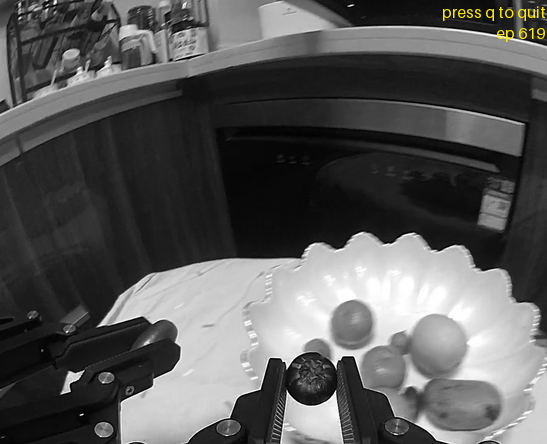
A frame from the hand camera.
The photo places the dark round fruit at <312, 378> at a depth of 10.4 centimetres.
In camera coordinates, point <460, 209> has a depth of 42.7 centimetres.
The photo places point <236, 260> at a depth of 49.0 centimetres.
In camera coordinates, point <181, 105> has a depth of 64.2 centimetres.
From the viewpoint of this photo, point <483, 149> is 37.2 centimetres away.
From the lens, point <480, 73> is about 32.9 centimetres away.
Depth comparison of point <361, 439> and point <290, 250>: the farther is point <290, 250>.
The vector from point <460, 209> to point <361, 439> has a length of 45.6 centimetres.
